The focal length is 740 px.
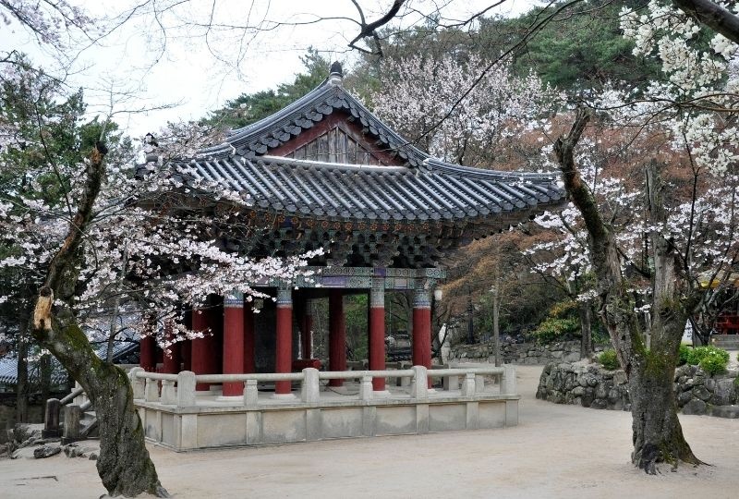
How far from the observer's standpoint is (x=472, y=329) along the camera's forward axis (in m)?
36.1

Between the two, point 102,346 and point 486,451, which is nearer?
point 486,451

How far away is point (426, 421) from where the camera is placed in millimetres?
14406

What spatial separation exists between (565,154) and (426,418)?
7043mm

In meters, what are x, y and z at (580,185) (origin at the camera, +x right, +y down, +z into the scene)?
(2.68, -0.82, 9.44)

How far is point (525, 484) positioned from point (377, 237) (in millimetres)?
6420

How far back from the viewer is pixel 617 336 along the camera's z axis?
951 cm

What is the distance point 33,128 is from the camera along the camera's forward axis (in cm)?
1229

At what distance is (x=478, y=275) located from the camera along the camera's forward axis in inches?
936

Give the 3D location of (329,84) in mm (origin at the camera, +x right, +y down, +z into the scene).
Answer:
(-879, -3608, 16234)

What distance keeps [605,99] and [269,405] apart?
455 inches

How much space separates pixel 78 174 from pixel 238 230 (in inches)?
116

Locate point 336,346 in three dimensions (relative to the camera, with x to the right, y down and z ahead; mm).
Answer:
(-753, 2216, 17031)

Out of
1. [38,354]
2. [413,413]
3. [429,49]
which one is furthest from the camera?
[429,49]

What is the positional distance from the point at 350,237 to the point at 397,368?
646 cm

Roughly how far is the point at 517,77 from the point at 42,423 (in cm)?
2329

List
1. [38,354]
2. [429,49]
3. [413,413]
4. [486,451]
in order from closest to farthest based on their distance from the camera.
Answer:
1. [486,451]
2. [413,413]
3. [38,354]
4. [429,49]

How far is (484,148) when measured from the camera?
28.5 m

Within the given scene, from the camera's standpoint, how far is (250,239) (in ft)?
44.4

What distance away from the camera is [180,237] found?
1341cm

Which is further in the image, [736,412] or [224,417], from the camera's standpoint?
[736,412]

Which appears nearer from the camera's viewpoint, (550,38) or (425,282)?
(425,282)

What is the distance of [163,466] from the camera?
1105 centimetres
